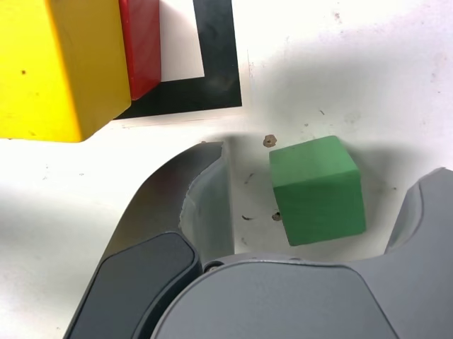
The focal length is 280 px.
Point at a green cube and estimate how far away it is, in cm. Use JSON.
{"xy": [315, 174], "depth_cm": 13.0}
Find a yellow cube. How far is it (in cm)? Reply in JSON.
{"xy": [65, 82], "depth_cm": 7.4}
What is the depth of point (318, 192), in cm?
13.0
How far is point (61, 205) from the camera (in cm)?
19.9
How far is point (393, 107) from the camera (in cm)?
14.6
